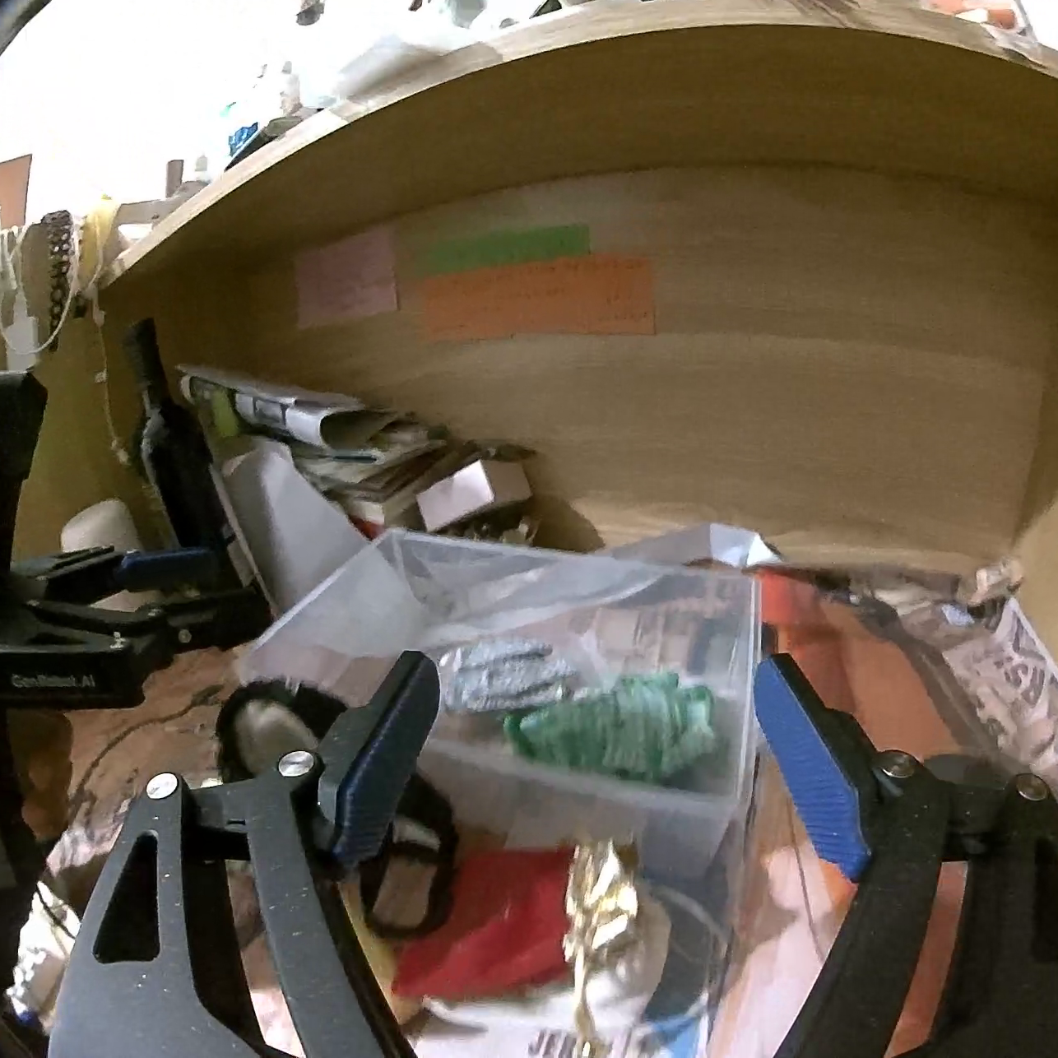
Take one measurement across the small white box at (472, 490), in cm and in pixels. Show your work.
Actual size ≈ 9.5 cm
Edge pixels: (419, 509), (524, 472)
Size in the image = √((524 − 419)² + (509 − 472)²) = 111 px
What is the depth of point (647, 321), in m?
0.357
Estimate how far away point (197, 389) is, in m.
0.359
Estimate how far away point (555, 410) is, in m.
0.416
